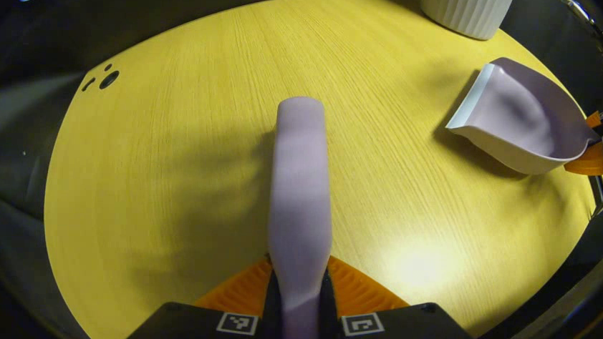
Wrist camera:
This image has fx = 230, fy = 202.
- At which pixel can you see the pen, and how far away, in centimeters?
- I can't find the pen in this picture.
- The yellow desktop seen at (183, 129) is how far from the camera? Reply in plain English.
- The yellow desktop seen at (183, 129) sits 19.4 cm from the camera.
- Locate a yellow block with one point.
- This photo doesn't show any yellow block.
